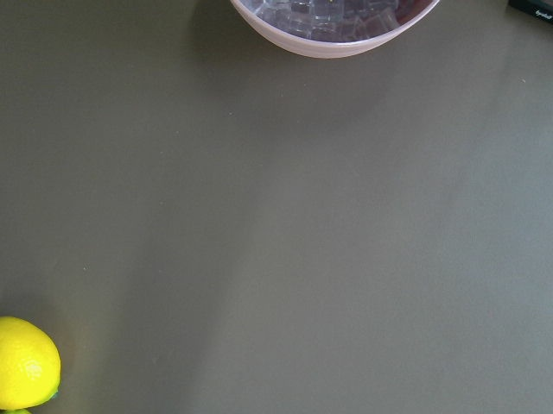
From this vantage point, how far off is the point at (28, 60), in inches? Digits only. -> 15.1
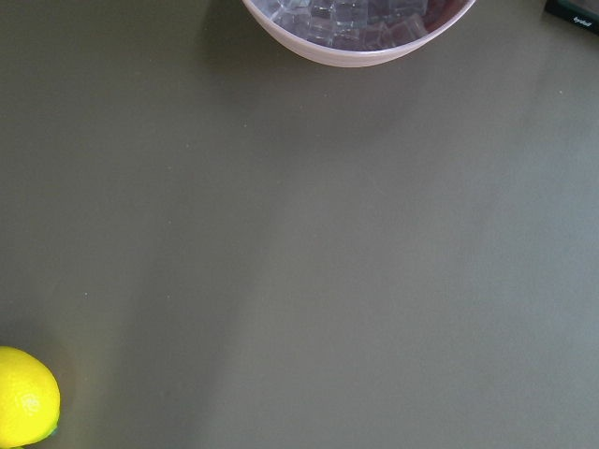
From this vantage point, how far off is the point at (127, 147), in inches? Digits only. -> 15.0
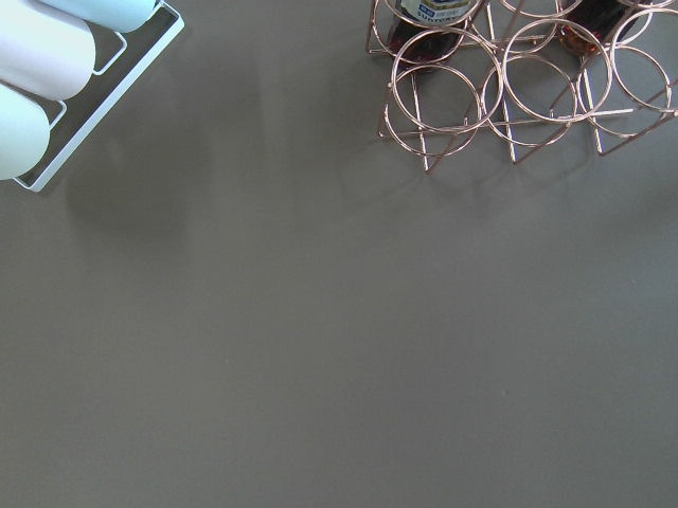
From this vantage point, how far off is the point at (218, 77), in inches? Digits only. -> 19.6
